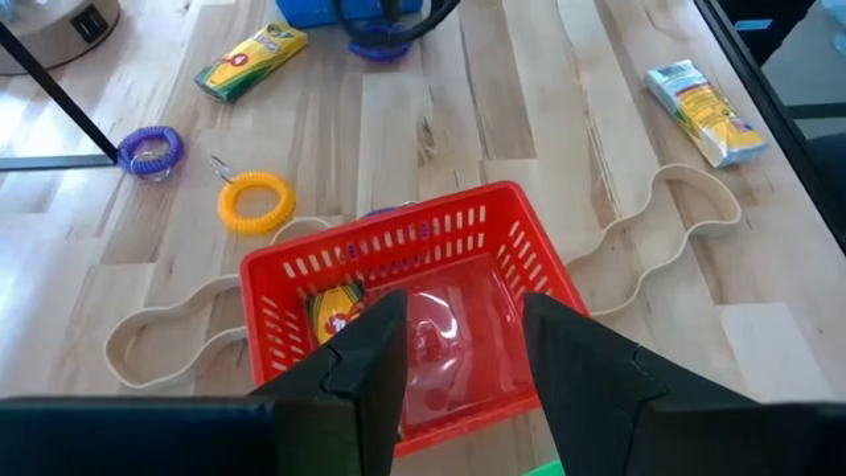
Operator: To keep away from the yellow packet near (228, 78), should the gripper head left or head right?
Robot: right
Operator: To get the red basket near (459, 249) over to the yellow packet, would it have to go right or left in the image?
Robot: left
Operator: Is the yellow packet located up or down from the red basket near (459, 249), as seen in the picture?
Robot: up
